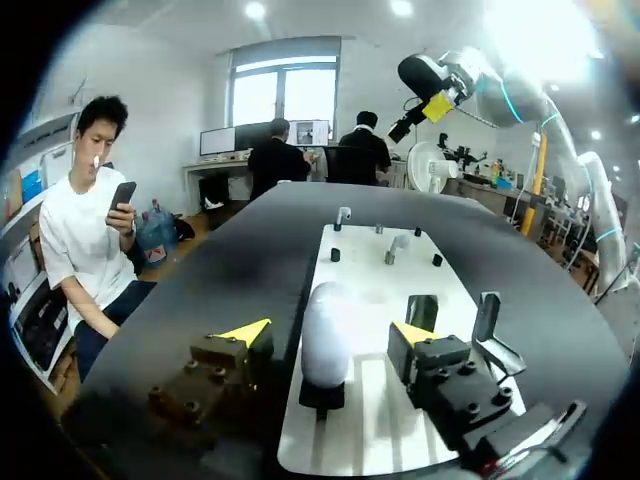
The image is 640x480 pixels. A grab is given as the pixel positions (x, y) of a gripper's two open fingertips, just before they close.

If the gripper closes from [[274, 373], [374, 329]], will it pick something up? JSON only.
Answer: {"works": true}

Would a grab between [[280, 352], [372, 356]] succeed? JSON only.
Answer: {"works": true}

